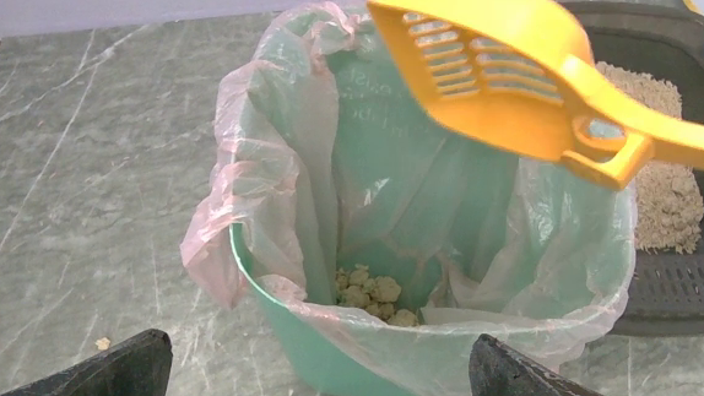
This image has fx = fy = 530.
The scoop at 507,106 and the litter box at 702,292, which one is more close to the robot fingers?
=> The scoop.
